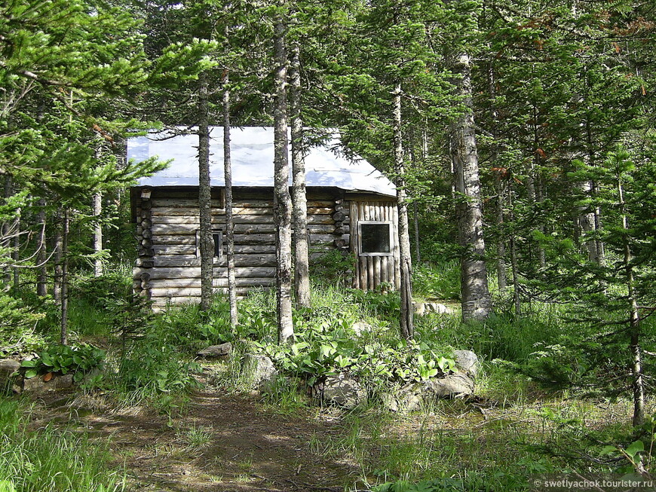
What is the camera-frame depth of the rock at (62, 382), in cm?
690.6
